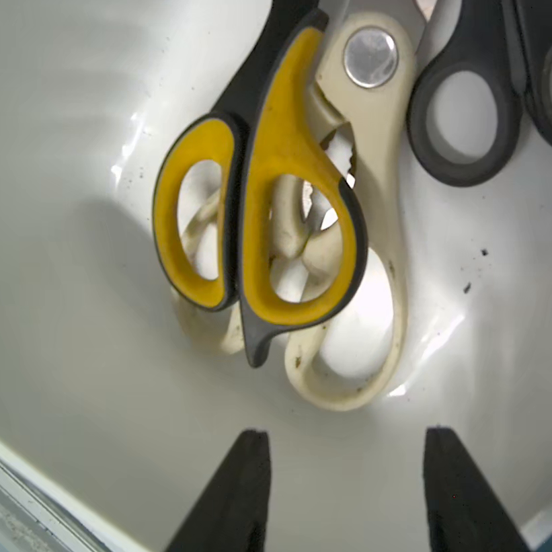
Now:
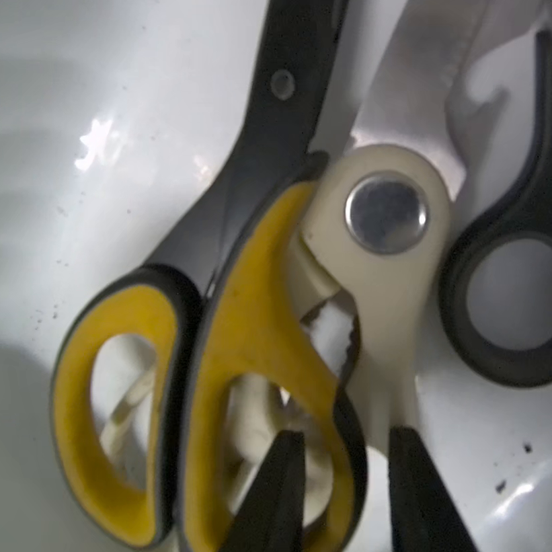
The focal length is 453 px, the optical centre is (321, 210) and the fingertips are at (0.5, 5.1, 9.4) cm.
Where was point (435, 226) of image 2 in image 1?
[403, 65]
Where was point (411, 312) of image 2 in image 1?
[390, 132]
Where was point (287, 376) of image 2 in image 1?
[306, 165]
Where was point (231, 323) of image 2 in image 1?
[269, 129]
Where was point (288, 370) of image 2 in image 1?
[307, 160]
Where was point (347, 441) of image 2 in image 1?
[350, 208]
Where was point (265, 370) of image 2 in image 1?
[292, 164]
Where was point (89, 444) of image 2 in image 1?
[177, 243]
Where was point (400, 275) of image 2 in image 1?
[381, 103]
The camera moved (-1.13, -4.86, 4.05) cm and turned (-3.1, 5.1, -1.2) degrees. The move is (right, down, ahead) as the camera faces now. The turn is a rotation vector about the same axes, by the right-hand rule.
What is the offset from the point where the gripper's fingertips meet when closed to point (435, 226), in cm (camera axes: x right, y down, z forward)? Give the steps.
In image 1: (403, 65)
Lens distortion: small, but non-square pixels can throw off triangulation
Depth by eye ≈ 8.6 cm
Right of the camera = (x − centre x) × depth ÷ focal length = (435 − 321) × 8.6 ÷ 453 = 2.2 cm
Down from the camera = (y − centre y) × depth ÷ focal length = (226 − 210) × 8.6 ÷ 453 = 0.3 cm
From the fingertips = (right, down, depth) − fingertips = (2.2, 0.3, 8.6) − (0.5, 5.1, 9.4) = (1.7, -4.8, -0.8) cm
Would the fingertips close on that exact spot? no
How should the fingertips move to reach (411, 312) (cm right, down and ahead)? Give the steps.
In image 1: (390, 132)
Lens distortion: small
With the camera's turn undone = (390, 132) rotated by (3.1, -5.1, 1.2) degrees = (352, 108)
Parallax in y = 108 − 312 = -204 px
Pixels from centre = 108 − 210 = -102 px
Depth = (focal length × move down − pixels from centre × move ahead) ÷ parallax = (453 × (-4.86) − (-102) × 4.05) ÷ (-204) = (-2201.58 − (-413.1)) ÷ (-204) = -1788.48 ÷ (-204) = 8.8 cm
Right of the camera = (x − centre x) × depth ÷ focal length = (411 − 321) × 8.8 ÷ 453 = 1.7 cm
Down from the camera = (y − centre y) × depth ÷ focal length = (312 − 210) × 8.8 ÷ 453 = 2.0 cm
From the fingertips = (right, down, depth) − fingertips = (1.7, 2.0, 8.8) − (0.5, 5.1, 9.4) = (1.2, -3.1, -0.6) cm
Would the fingertips close on that exact spot? no
